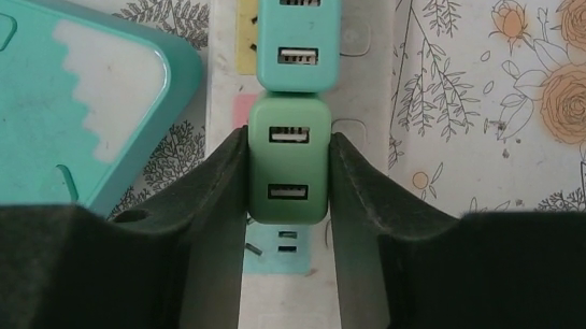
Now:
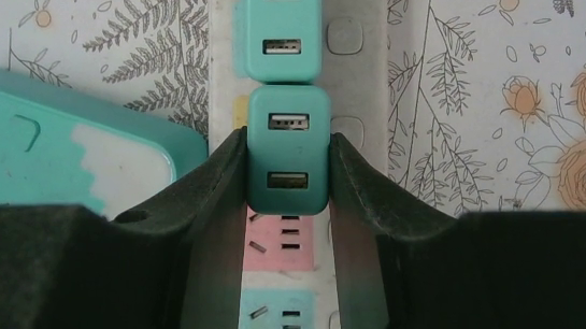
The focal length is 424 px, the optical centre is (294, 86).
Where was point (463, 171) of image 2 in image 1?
[451, 93]
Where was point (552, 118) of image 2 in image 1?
[537, 42]
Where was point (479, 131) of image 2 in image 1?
[467, 53]
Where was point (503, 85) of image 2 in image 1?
[493, 8]
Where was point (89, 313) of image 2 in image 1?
on the gripper
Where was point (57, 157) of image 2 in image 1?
[31, 56]
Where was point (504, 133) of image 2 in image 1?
[492, 56]
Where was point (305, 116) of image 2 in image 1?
moved
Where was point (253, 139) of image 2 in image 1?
moved
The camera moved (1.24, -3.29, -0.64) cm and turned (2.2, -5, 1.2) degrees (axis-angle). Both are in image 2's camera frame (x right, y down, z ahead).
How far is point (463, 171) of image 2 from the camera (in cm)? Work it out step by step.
Match in image 1: (451, 93)
Lens distortion: small
Without the rotation = (451, 93) rotated by (-2.2, 5, -1.2) degrees = (495, 106)
Shift in y = 106 - 171 = -65 px
Pixels from centre = 106 - 86 = 20 px
Depth = (focal length * move down - pixels from centre * move ahead) / shift = (424 * (-3.29) - 20 * (-0.64)) / (-65) = (-1394.96 - (-12.8)) / (-65) = -1382.16 / (-65) = 21.3 cm
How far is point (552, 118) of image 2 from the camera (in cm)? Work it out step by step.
Match in image 1: (537, 42)
Lens distortion: small
Without the rotation = (537, 42) rotated by (-2.2, 5, -1.2) degrees = (587, 51)
Shift in y = 51 - 118 = -67 px
Pixels from centre = 51 - 86 = -35 px
Depth = (focal length * move down - pixels from centre * move ahead) / shift = (424 * (-3.29) - (-35) * (-0.64)) / (-67) = (-1394.96 - 22.4) / (-67) = -1417.36 / (-67) = 21.2 cm
